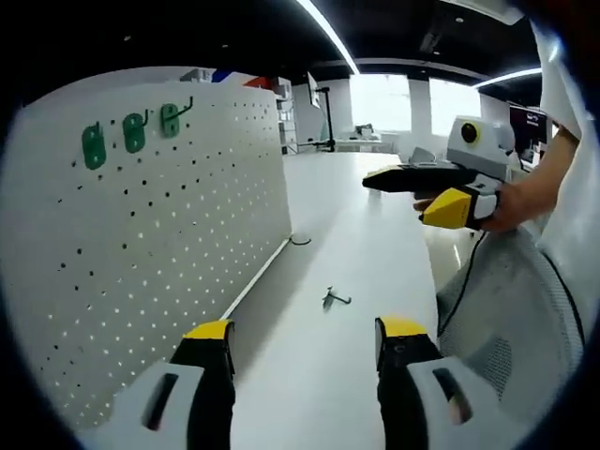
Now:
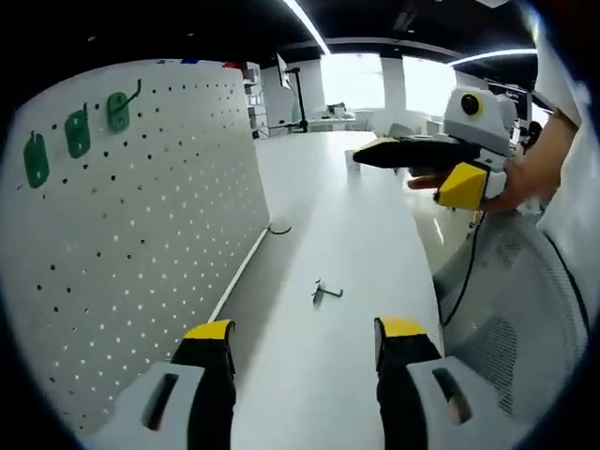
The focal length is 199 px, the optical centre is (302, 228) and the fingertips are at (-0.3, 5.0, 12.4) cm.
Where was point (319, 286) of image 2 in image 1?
[330, 292]
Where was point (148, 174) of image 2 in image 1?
[191, 176]
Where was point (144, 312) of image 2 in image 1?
[158, 305]
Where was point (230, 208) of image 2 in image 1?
[257, 216]
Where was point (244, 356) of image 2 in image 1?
[249, 356]
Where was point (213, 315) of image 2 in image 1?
[222, 317]
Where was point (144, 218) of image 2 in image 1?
[184, 215]
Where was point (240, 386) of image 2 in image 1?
[243, 385]
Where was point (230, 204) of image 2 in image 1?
[257, 212]
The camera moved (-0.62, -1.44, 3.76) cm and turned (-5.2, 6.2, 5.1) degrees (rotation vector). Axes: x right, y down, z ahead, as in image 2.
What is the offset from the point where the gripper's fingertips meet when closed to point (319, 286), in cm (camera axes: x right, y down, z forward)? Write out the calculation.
Same point in image 1: (330, 292)
Lens distortion: too large to triangulate
Depth by eye: about 30.6 cm
Right of the camera: about 2.7 cm
Down from the camera: about 9.2 cm
Offset = (right, down, depth) - fingertips = (2.7, 9.2, 30.6) - (-0.3, 5.0, 12.4) = (3.0, 4.2, 18.2) cm
Between the fingers? no
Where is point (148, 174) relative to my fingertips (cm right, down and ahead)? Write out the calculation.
Same point in image 1: (191, 176)
Lens distortion: too large to triangulate
Depth by eye: about 16.2 cm
Right of the camera: about -16.8 cm
Down from the camera: about -5.9 cm
Offset = (right, down, depth) - fingertips = (-16.8, -5.9, 16.2) - (-0.3, 5.0, 12.4) = (-16.5, -10.9, 3.8) cm
Between the fingers? no
